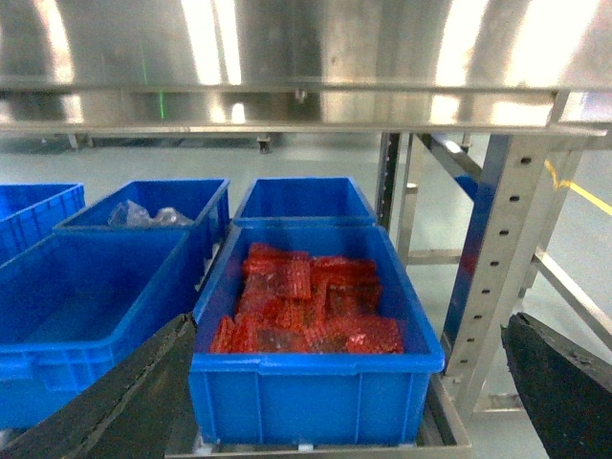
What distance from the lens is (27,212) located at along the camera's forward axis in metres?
1.050

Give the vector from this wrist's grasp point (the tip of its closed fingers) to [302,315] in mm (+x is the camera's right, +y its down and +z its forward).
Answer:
(-27, 123, 626)

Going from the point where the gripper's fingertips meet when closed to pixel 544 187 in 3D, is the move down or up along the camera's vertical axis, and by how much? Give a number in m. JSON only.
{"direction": "up", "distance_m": 0.086}

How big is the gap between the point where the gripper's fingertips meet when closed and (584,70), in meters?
0.263

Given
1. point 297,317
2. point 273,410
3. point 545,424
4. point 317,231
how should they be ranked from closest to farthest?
1. point 545,424
2. point 273,410
3. point 297,317
4. point 317,231

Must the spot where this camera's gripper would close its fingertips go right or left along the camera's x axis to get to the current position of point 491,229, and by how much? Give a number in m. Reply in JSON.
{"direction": "right", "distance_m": 0.228}

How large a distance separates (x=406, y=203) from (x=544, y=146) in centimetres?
71.8

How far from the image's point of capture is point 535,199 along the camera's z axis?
1.580 feet

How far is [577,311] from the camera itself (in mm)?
1083

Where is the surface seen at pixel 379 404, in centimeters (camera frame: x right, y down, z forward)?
(9.0, 22.5, 51.7)

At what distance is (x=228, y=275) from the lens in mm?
727

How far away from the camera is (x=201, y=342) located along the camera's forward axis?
55.0 cm

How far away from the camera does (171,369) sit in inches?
3.34

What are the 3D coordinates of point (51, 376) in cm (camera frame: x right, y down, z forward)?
(-34.8, 18.4, 51.1)

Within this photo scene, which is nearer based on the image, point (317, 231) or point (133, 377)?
point (133, 377)

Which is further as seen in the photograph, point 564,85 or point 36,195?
point 36,195

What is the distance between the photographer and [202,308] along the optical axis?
577mm

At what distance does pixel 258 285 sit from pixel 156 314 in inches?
8.27

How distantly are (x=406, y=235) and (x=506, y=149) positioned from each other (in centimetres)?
72.7

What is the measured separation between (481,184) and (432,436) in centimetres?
38.3

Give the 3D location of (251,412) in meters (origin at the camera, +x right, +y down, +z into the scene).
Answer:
(-0.081, 0.236, 0.518)

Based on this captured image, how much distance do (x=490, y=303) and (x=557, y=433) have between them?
53.8cm

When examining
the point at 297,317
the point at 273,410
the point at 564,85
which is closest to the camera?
the point at 564,85

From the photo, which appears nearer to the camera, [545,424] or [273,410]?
[545,424]

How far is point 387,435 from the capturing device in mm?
546

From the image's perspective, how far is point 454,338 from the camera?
61.9 cm

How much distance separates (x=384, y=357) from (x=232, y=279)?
0.374 m
